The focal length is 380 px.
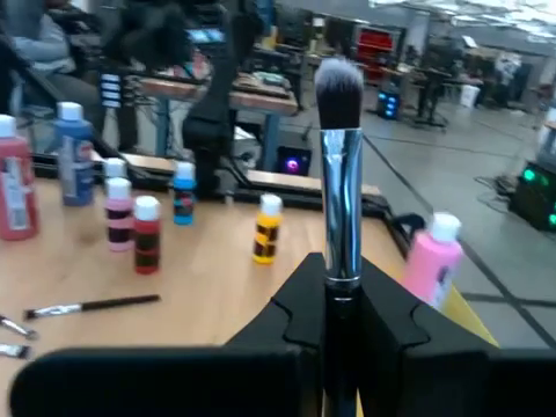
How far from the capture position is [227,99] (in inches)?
27.80

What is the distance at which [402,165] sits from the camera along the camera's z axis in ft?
13.648

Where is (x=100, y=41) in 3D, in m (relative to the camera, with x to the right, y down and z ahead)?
(-0.196, -0.185, 0.426)

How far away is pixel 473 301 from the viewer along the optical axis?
2011 mm

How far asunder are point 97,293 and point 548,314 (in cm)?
235.4

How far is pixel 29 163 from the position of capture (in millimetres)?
511

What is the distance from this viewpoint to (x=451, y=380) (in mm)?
44

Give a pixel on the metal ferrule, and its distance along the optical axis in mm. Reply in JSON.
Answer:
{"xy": [339, 276], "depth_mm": 84}

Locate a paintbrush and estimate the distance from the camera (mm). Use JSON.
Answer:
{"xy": [337, 174], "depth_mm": 81}

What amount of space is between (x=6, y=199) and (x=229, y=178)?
35.8 centimetres

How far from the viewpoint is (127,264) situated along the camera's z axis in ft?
1.684

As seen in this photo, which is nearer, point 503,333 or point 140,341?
point 140,341

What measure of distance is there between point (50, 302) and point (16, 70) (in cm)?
43.6

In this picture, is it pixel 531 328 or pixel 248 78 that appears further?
pixel 248 78

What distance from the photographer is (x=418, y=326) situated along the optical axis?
0.064 m

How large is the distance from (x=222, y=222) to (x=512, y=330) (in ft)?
6.035

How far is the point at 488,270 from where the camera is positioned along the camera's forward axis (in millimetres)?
2331

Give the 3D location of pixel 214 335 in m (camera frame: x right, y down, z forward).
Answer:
(-0.068, 0.139, 0.417)

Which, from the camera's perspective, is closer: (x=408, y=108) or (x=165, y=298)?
(x=165, y=298)
